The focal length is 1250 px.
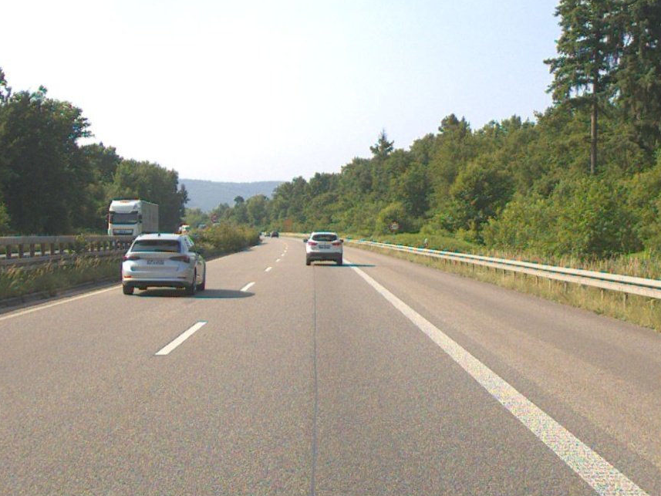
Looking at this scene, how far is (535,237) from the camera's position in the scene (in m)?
66.1

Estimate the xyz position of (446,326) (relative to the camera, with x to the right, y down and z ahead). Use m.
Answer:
(2.03, 1.30, 21.59)

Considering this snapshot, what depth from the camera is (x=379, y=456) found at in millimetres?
8733

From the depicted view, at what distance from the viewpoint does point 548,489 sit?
25.8 feet

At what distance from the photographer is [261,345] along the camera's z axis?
57.6 feet

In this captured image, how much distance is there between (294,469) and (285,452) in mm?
622

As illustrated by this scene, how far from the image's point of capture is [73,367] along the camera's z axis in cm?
1454

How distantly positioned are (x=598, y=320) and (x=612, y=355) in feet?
23.3

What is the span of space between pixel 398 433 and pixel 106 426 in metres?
2.36

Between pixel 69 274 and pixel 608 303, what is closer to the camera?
pixel 608 303

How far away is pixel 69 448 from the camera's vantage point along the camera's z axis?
9.14 meters

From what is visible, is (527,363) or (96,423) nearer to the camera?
(96,423)

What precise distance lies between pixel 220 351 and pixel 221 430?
673cm

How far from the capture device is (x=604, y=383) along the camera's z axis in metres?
13.4

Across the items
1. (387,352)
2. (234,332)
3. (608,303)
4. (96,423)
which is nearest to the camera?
(96,423)

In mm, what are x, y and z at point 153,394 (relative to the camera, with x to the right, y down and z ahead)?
(-1722, 1354, 12161)

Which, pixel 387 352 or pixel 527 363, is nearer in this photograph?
pixel 527 363

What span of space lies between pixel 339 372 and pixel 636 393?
134 inches

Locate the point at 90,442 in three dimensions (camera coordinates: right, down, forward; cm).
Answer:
(-180, 140, 943)

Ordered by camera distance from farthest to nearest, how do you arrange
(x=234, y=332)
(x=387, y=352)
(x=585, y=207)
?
(x=585, y=207) → (x=234, y=332) → (x=387, y=352)

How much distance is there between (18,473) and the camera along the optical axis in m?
8.13

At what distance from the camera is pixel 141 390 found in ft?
40.7

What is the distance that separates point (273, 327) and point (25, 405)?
32.0ft
